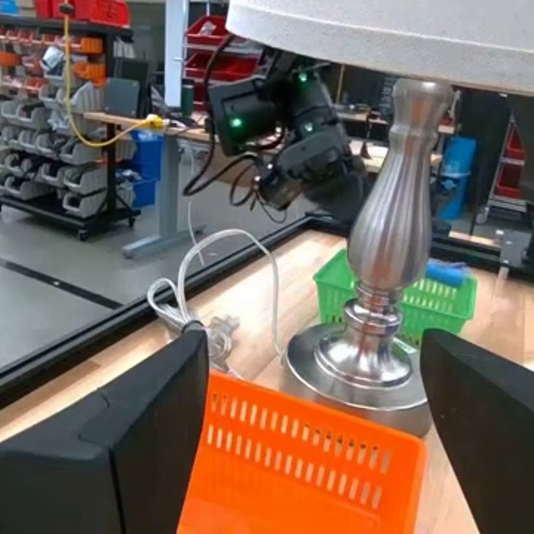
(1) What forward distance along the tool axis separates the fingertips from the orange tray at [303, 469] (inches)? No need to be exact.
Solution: 6 in ahead.
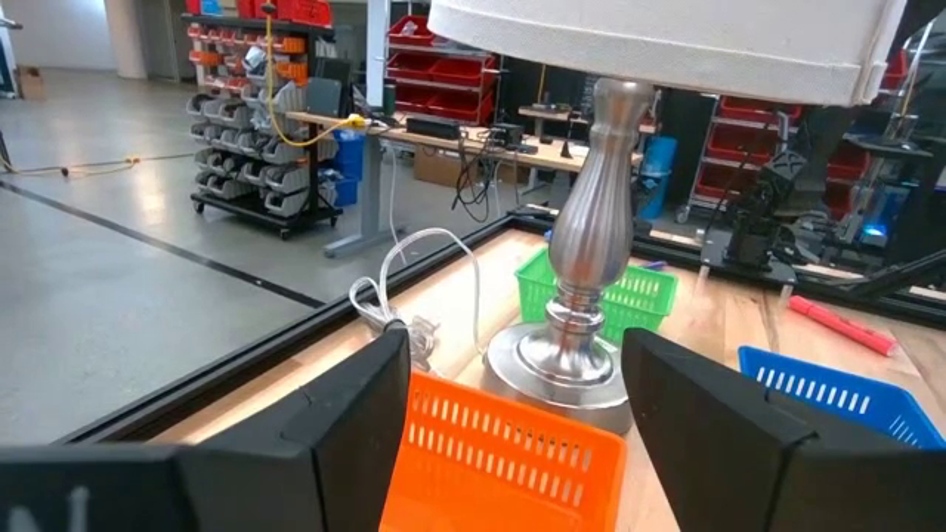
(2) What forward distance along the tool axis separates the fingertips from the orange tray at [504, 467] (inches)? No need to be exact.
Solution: 6 in ahead.
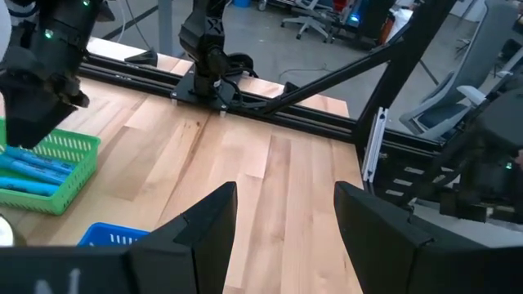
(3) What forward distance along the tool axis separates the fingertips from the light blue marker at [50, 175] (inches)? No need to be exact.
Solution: 9 in ahead.
